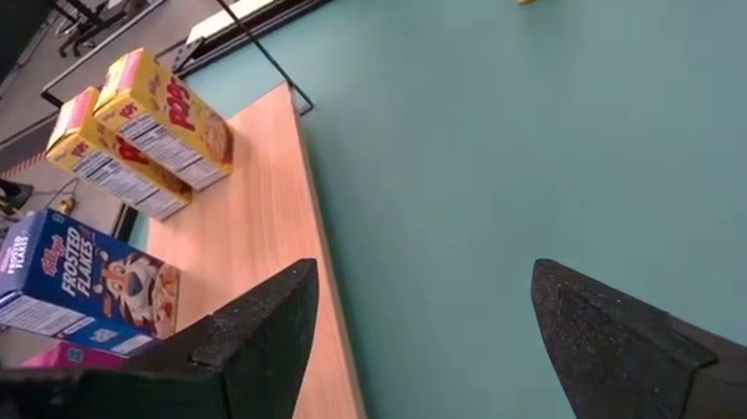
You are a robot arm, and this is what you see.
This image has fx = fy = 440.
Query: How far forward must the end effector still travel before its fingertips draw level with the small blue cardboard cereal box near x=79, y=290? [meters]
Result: 0.167 meters
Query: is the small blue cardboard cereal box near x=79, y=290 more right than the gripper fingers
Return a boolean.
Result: false
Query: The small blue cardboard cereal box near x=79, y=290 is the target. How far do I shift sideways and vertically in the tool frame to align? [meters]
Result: 0.223 meters left, then 0.106 meters down
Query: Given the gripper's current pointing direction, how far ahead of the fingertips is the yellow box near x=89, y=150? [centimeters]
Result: 26.9 centimeters
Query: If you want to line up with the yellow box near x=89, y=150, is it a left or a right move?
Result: left
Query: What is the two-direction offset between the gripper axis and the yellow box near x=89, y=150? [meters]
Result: 0.265 meters left, then 0.032 meters down
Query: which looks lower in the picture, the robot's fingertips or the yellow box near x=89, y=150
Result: the robot's fingertips
